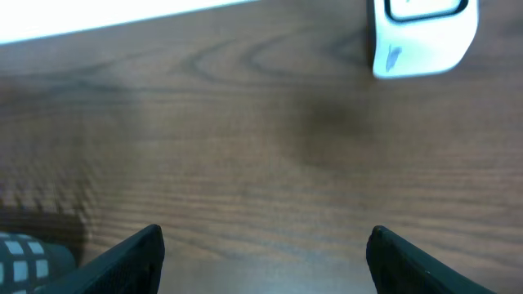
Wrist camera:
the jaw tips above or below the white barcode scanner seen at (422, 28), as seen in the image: below
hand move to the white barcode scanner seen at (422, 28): right by 15.0 centimetres, up by 6.4 centimetres, forward by 20.2 centimetres
